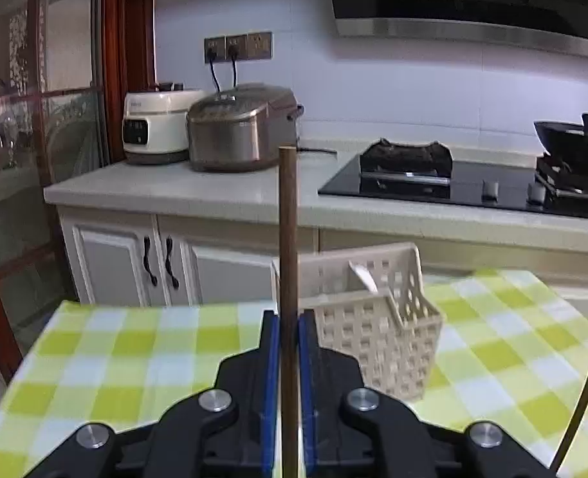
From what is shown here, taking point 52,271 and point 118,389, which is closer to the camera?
point 118,389

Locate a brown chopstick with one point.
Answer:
(287, 253)

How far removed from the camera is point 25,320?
3.537ft

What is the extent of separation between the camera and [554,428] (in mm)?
313

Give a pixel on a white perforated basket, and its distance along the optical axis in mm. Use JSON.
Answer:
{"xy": [381, 324], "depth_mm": 337}

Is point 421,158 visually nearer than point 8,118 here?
Yes

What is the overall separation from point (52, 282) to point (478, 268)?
1305 mm

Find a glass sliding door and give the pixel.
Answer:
(20,123)

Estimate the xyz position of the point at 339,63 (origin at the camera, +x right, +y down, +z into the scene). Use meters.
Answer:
(0.147, -0.553, 1.163)

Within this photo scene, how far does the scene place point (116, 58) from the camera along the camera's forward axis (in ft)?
4.201

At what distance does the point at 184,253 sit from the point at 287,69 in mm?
718

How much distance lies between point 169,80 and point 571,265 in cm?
140.9

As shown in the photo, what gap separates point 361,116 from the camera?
3.956 ft

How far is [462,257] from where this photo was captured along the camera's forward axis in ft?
2.212

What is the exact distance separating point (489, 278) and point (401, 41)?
2.648 ft

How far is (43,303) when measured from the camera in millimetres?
1162

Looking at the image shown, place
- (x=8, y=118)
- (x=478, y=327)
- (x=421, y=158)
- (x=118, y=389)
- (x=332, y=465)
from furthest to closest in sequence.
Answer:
(x=8, y=118)
(x=421, y=158)
(x=478, y=327)
(x=118, y=389)
(x=332, y=465)

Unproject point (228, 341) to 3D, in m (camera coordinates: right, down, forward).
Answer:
(-0.085, 0.133, 0.499)

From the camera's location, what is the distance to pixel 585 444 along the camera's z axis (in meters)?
0.282

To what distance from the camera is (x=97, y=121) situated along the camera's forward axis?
134.3 cm
